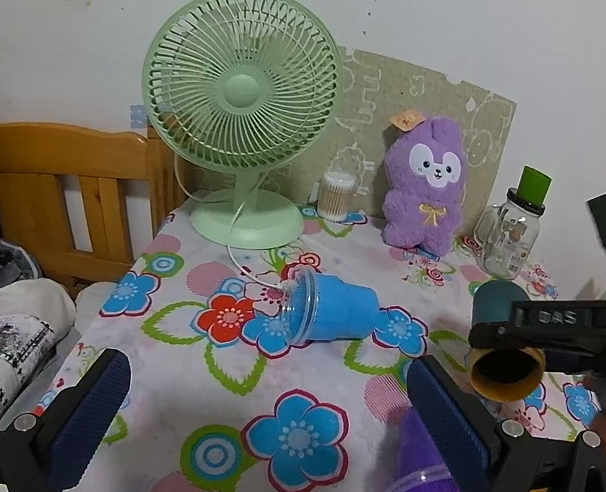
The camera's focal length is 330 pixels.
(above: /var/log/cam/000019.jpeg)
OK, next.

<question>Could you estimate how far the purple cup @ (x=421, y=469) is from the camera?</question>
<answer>Looking through the camera, the purple cup @ (x=421, y=469) is about 16.4 centimeters away.</answer>
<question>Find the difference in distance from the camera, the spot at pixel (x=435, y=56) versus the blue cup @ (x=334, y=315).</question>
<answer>The depth of the spot at pixel (x=435, y=56) exceeds that of the blue cup @ (x=334, y=315) by 16.5 centimeters.</answer>
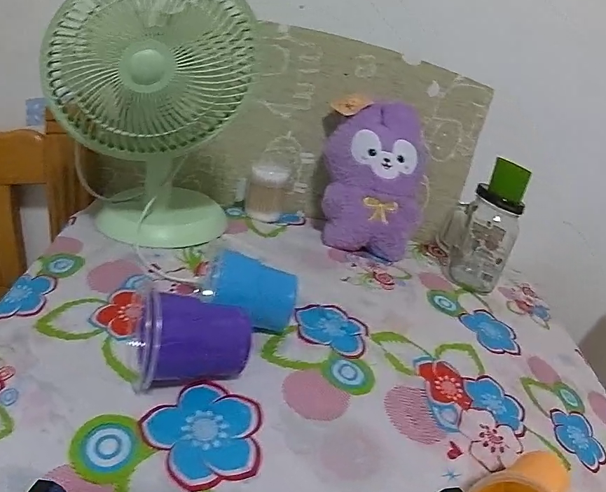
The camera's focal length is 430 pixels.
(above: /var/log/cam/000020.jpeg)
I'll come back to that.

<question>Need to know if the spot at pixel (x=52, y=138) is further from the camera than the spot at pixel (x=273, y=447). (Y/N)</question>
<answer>Y</answer>
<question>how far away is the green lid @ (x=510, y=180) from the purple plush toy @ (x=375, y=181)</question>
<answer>distance from the purple plush toy @ (x=375, y=181) to the green lid @ (x=510, y=180) is roughly 18.4 centimeters</answer>
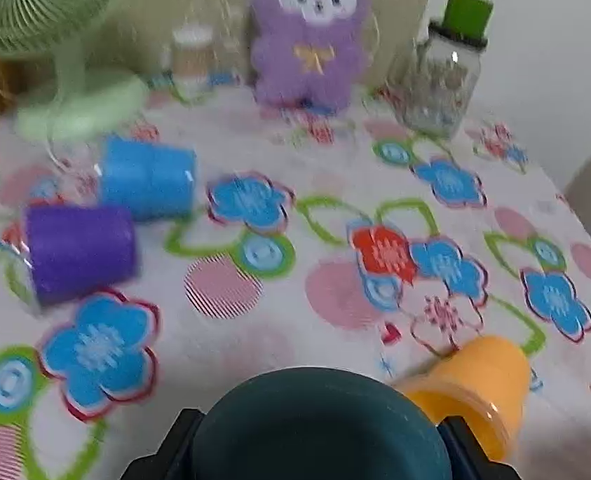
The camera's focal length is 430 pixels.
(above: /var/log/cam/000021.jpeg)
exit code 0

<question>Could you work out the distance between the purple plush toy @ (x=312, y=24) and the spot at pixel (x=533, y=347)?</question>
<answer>The segment joining the purple plush toy @ (x=312, y=24) and the spot at pixel (x=533, y=347) has a length of 40.1 centimeters.</answer>
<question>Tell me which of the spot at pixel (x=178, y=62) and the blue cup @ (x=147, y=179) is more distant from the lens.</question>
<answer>Between the spot at pixel (x=178, y=62) and the blue cup @ (x=147, y=179), the one lying at greater depth is the spot at pixel (x=178, y=62).</answer>
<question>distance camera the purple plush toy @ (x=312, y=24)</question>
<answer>Measured from the camera, the purple plush toy @ (x=312, y=24) is 45.0 centimeters away.</answer>
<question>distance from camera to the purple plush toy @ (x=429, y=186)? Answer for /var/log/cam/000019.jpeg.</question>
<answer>Judging by eye, the purple plush toy @ (x=429, y=186) is 47.9 centimeters from the camera.</answer>
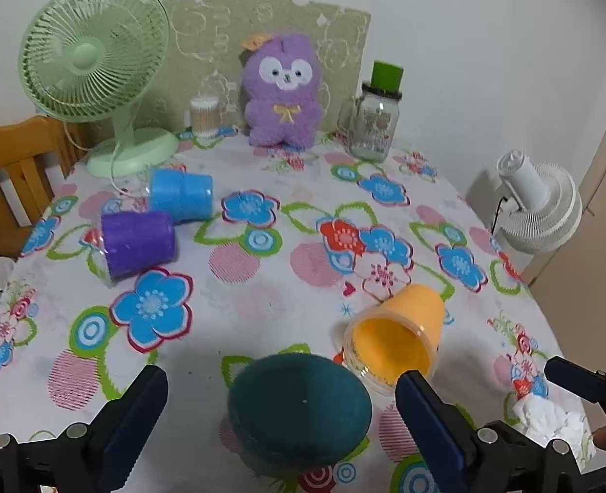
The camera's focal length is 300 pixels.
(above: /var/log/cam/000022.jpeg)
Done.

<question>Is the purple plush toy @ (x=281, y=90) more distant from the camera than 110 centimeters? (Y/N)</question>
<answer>N</answer>
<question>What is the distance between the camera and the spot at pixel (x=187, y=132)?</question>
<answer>The spot at pixel (x=187, y=132) appears at a camera distance of 54.9 centimeters.</answer>
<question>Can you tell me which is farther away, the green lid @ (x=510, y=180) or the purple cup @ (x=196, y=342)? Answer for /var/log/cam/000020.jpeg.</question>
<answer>Of the green lid @ (x=510, y=180) and the purple cup @ (x=196, y=342), the more remote from the camera is the green lid.</answer>
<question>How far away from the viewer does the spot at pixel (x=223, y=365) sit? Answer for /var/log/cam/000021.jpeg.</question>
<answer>Seen from the camera, the spot at pixel (x=223, y=365) lies at a depth of 25.4 centimeters.</answer>
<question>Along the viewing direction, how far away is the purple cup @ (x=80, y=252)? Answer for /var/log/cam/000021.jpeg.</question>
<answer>The range from the camera to the purple cup @ (x=80, y=252) is 24.6 centimeters.</answer>
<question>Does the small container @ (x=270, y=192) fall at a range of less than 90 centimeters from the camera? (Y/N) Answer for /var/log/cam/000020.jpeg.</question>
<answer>Y</answer>
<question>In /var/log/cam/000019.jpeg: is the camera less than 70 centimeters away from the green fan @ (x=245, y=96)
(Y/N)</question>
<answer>Y</answer>
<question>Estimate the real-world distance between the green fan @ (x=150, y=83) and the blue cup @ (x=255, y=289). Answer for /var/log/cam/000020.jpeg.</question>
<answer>Between the green fan @ (x=150, y=83) and the blue cup @ (x=255, y=289), the distance is 21.9 centimeters.</answer>
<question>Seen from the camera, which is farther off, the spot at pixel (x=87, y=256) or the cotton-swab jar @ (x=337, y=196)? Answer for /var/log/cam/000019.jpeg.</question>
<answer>Between the spot at pixel (x=87, y=256) and the cotton-swab jar @ (x=337, y=196), the object deeper in the scene is the spot at pixel (x=87, y=256).</answer>
